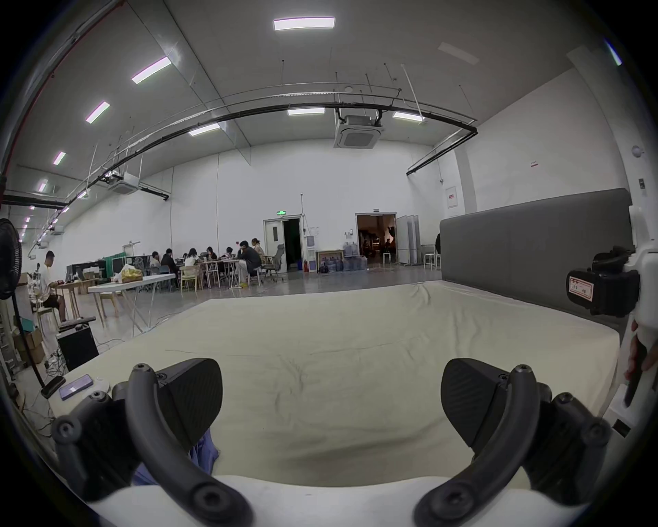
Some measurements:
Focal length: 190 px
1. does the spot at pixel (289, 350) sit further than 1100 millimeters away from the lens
no
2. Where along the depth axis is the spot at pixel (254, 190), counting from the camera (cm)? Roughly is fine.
It's 686 centimeters away.
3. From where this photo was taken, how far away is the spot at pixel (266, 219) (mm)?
I'd estimate 6997 millimeters.
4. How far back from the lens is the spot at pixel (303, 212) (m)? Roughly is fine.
About 7.10 meters from the camera.
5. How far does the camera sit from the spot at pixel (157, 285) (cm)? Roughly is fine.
Estimated at 467 centimeters.
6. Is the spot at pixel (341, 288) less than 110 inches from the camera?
no
